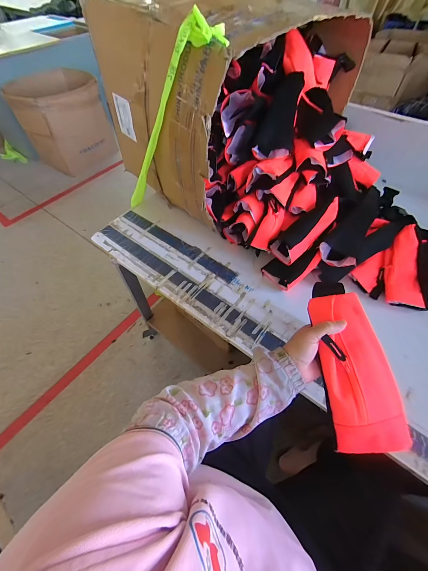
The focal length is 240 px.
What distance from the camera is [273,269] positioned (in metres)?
0.66

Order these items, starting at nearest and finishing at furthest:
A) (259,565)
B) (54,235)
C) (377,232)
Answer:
1. (259,565)
2. (377,232)
3. (54,235)

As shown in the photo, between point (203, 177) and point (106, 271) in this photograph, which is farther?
point (106, 271)

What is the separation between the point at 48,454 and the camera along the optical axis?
105.2 centimetres

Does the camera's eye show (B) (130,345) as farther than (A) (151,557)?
Yes

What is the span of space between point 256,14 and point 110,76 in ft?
1.43

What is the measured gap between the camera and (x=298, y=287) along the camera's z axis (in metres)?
0.65

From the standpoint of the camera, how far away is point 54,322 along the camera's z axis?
138.3cm

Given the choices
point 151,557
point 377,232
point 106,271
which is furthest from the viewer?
point 106,271

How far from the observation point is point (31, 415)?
1.12 m

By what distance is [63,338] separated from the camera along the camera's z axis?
4.436 feet

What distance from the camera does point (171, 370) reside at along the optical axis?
1257mm

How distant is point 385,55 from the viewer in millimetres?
1931

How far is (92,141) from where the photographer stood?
2.10 m

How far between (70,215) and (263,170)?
1822mm

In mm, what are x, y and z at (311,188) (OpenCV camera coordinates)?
(275, -274, 692)

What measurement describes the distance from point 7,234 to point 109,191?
2.616 feet

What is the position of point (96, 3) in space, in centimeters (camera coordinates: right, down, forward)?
(-27.9, -67.0, 58.1)

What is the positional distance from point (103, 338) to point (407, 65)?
2762 millimetres

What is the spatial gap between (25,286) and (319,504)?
1740 mm

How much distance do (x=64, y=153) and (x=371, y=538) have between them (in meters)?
2.72

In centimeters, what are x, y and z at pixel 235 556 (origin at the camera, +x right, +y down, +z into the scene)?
(1.7, 21.8, 19.7)

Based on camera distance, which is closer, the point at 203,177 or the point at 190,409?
the point at 190,409
